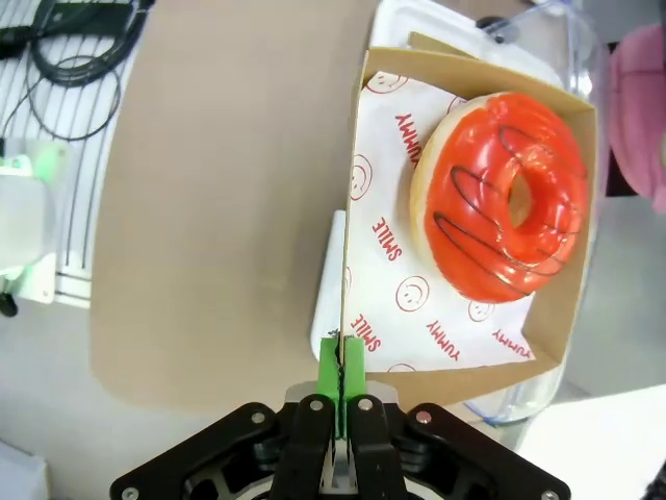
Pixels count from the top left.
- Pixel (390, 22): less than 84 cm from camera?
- yes
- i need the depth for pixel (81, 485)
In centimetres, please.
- 104.8 cm
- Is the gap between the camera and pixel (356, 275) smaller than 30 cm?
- yes
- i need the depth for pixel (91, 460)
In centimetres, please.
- 104.6 cm
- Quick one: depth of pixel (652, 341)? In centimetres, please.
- 212.9 cm
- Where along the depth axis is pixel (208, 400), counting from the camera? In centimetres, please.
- 41.5 cm
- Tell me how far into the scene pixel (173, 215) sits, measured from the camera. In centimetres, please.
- 37.4 cm
